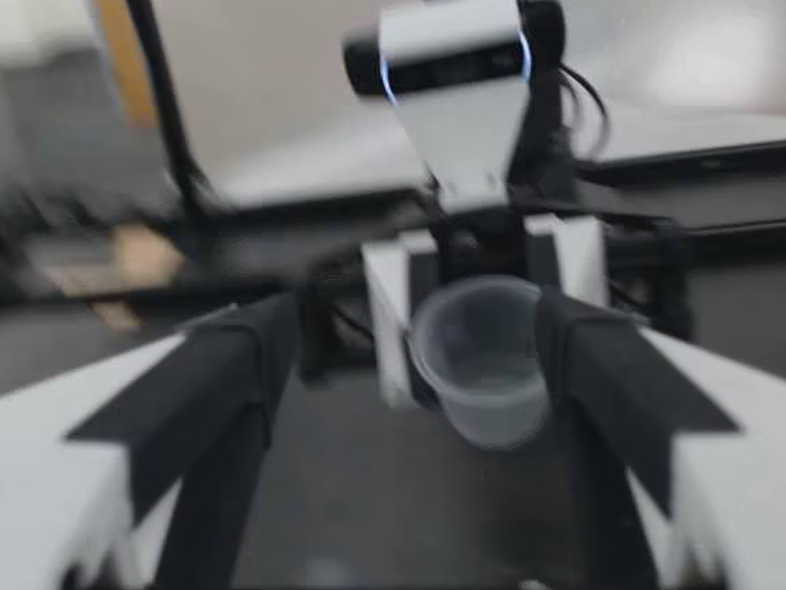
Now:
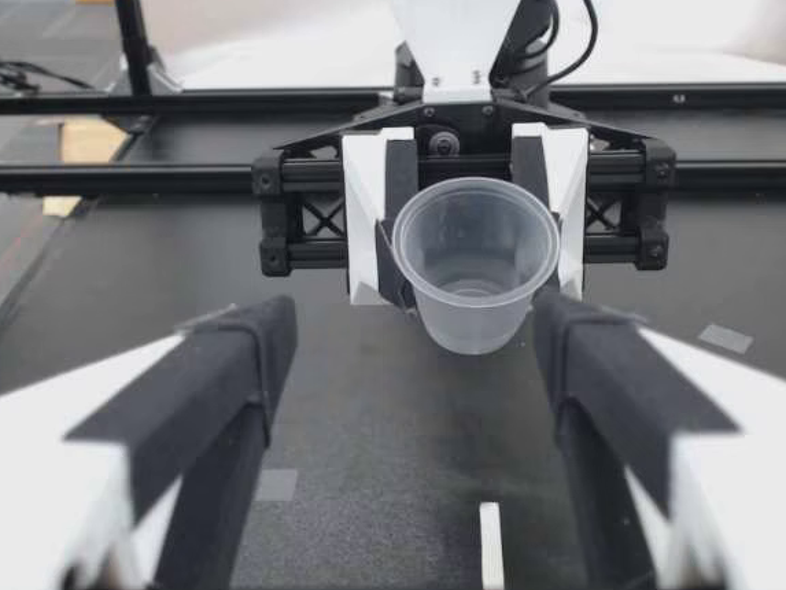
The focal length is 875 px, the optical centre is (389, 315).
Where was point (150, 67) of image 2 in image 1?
[198, 187]
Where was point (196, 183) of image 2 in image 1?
[245, 291]
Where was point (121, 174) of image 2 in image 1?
[172, 288]
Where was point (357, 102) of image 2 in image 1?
[395, 198]
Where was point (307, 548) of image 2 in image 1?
out of view
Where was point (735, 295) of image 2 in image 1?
[785, 356]
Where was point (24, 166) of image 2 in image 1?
[84, 290]
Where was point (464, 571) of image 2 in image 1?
out of view
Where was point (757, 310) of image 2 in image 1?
out of view
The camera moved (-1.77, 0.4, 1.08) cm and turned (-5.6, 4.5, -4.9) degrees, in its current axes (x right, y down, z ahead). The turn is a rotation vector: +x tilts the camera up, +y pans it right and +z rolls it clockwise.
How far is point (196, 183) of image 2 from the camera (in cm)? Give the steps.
In image 1: (245, 291)
Lens distortion: small
With the camera's turn undone = (245, 291) rotated by (5.6, -4.5, 4.9) degrees = (178, 188)
Shift in x = 178 - 196 = -18 px
Pixels from centre = 178 - 389 = -211 px
Depth = (focal length * move right - pixels from centre * move ahead) / shift = (875 * (-1.77) - (-211) * 1.08) / (-18) = (-1548.75 - (-227.88)) / (-18) = -1320.87 / (-18) = 73.4 cm
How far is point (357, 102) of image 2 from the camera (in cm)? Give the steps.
In image 1: (395, 198)
Lens distortion: small
With the camera's turn undone = (395, 198) rotated by (5.6, -4.5, 4.9) degrees = (340, 107)
Shift in x = 340 - 357 = -17 px
Pixels from centre = 340 - 389 = -49 px
Depth = (focal length * move right - pixels from centre * move ahead) / shift = (875 * (-1.77) - (-49) * 1.08) / (-17) = (-1548.75 - (-52.92)) / (-17) = -1495.83 / (-17) = 88.0 cm
